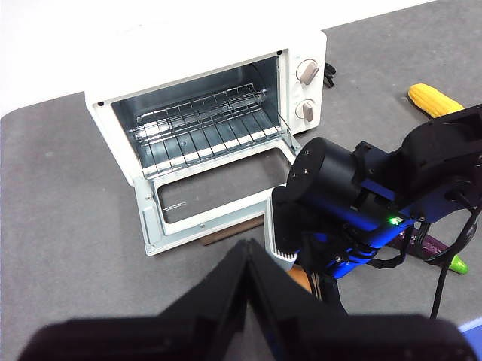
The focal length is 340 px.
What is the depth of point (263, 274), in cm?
9.8
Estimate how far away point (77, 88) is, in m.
0.849
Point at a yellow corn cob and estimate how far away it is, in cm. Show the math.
Location: (427, 98)
Edge pixels: (428, 112), (440, 92)
Apparent span = √((440 - 428)² + (112 - 92)²) = 23 px
Physical span ≈ 4.2 cm
Distance = focal length · physical span / apparent span = 340 · 4.2 / 23 = 62.1 cm
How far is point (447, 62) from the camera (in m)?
0.771
